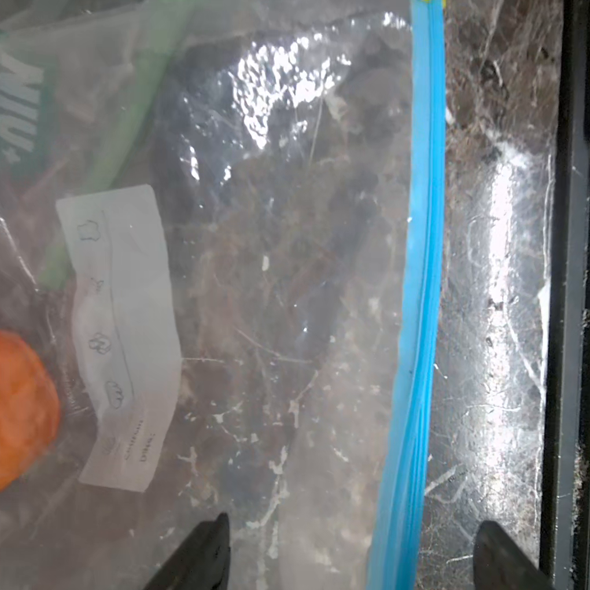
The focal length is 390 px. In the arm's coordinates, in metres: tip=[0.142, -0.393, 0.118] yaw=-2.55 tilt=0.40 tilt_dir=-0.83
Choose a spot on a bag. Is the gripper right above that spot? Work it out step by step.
Bag: pixel (169, 211)
Where the gripper would land: (361, 406)
Gap right in the picture ≈ -0.097 m
Gap up in the picture ≈ 0.095 m
Picture right, in the arm's axes = (cos(yaw), sin(yaw)) = (cos(-2.55), sin(-2.55)) = (-0.830, -0.558)
Picture up, in the arm's axes = (-sin(yaw), cos(yaw)) = (0.558, -0.830)
Move = gap right × picture right + gap up × picture up = -0.097 × (-0.830, -0.558) + 0.095 × (0.558, -0.830) = (0.134, -0.025) m
Goal = tip + move = (0.142, -0.393) + (0.134, -0.025) = (0.276, -0.418) m
Distance to move = √(0.134² + (-0.025)²) = 0.136 m
Lined up (within 0.02 m)? 0.136 ≥ 0.02, so no
